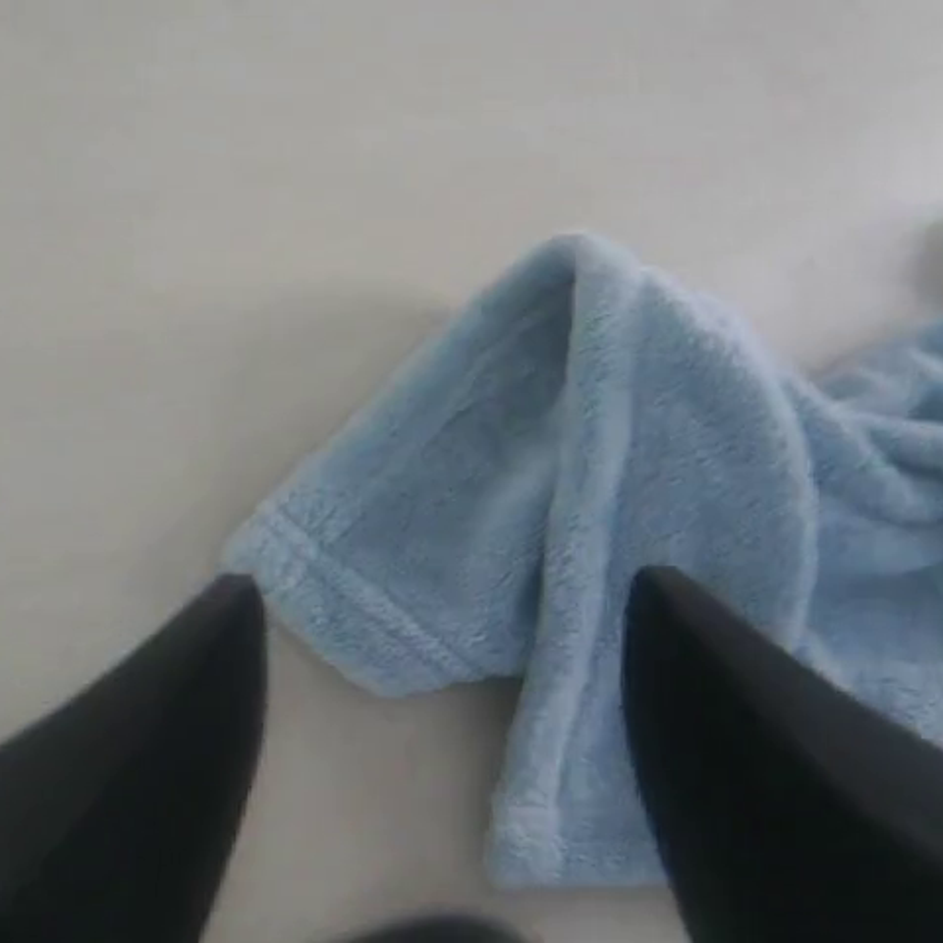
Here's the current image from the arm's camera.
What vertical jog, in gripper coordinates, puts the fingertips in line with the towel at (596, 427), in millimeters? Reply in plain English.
Move the gripper 22 mm down.
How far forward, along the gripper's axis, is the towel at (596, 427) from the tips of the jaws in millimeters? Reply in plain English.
Looks like 151 mm.
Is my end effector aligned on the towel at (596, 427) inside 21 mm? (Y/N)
N
